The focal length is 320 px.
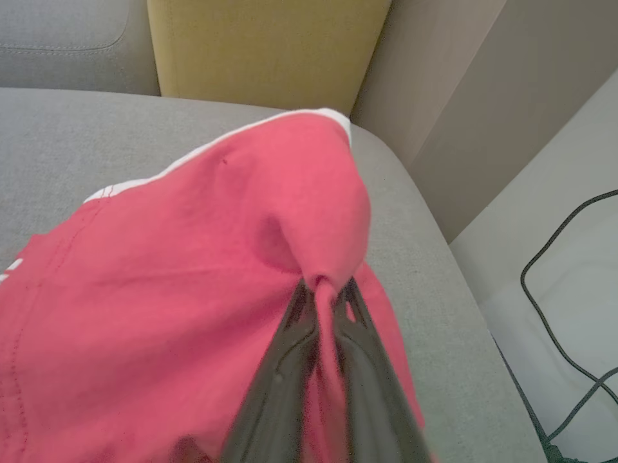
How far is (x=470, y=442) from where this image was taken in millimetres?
185

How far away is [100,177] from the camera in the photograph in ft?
0.848

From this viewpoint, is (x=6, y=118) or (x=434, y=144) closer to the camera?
(x=6, y=118)

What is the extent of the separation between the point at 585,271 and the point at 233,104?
1.726ft

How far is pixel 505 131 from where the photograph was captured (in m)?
0.451

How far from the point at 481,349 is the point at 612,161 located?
0.379 m

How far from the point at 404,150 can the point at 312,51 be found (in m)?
0.186

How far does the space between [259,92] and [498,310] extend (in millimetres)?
550

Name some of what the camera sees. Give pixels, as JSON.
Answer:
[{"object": "thin black cable", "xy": [523, 277]}]

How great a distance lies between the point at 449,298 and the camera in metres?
0.265

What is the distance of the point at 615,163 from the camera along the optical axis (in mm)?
407

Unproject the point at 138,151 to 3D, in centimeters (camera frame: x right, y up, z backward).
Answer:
(-14.9, 7.0, -29.0)

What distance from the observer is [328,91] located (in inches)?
20.04

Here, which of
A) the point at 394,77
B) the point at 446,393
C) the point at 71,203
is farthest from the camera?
the point at 394,77

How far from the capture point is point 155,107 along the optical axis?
0.345m

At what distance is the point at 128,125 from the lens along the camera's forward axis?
12.31 inches

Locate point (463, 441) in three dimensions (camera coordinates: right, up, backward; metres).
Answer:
(0.098, -0.133, -0.185)

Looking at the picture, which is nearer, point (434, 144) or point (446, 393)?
point (446, 393)
